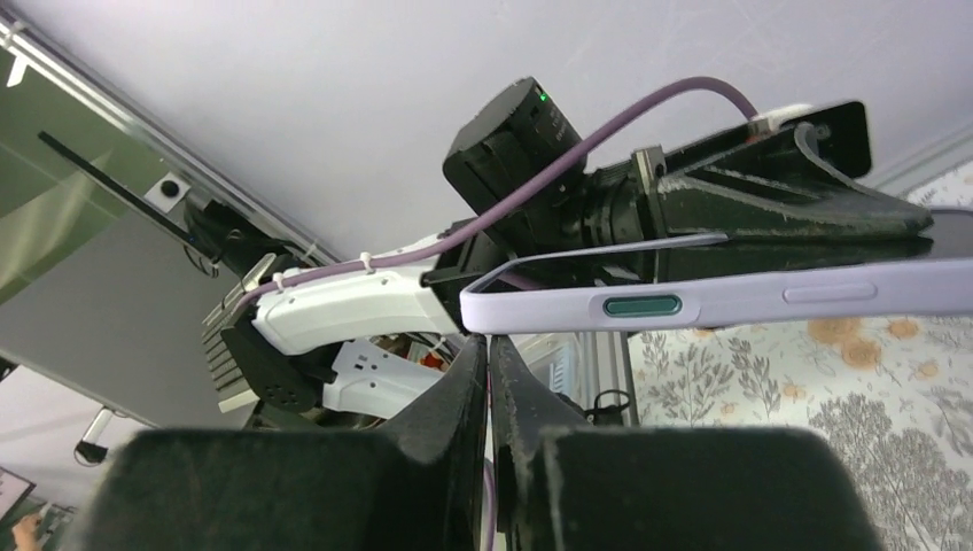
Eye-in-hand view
Need to move the gripper toward the lilac case located at (920, 287) — which way sideways should it go? Right.
which way from the phone located at (768, 284) are the jaws in the image, right or left? Left.
